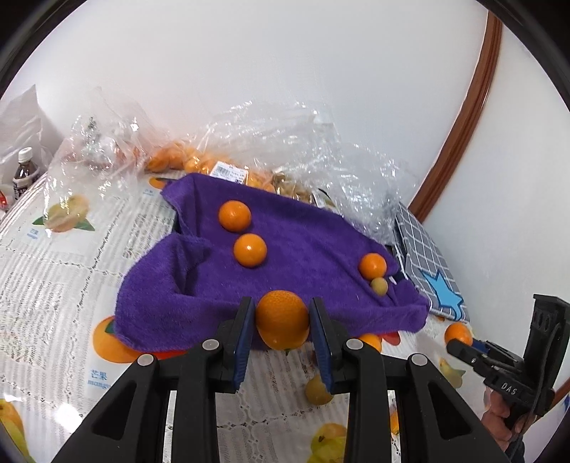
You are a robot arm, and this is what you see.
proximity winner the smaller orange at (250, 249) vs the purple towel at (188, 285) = the purple towel
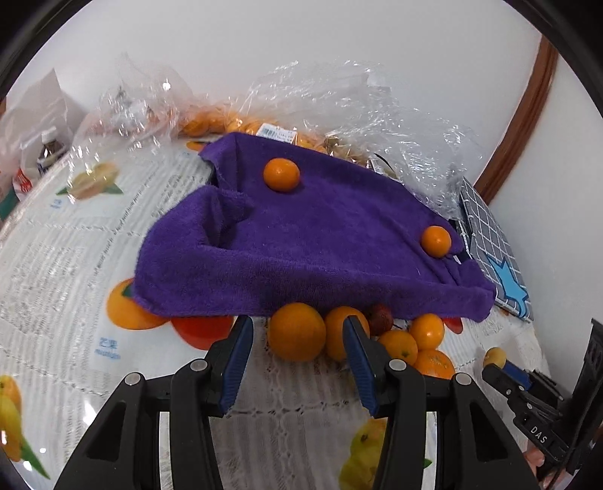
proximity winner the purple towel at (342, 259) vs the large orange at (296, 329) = the large orange
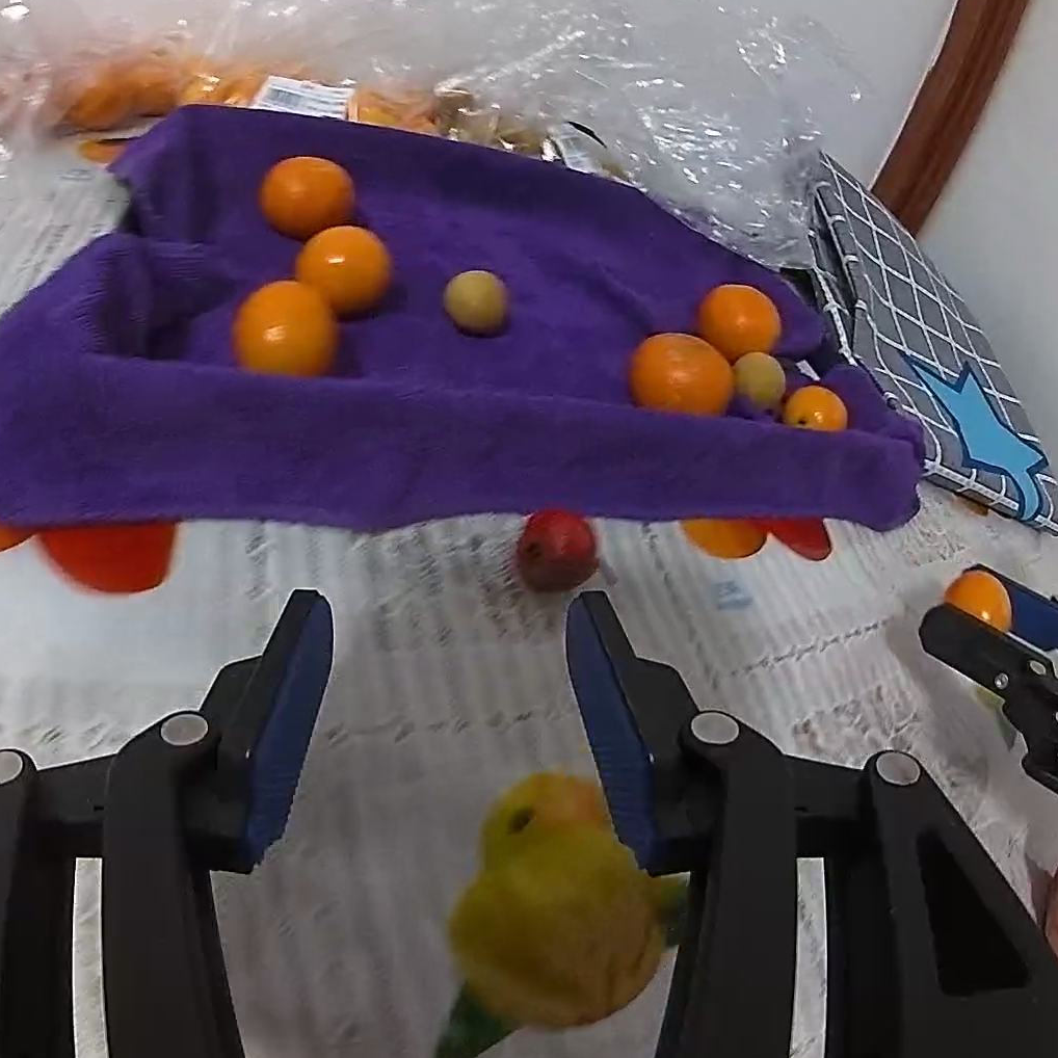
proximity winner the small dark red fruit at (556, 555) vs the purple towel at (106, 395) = the purple towel
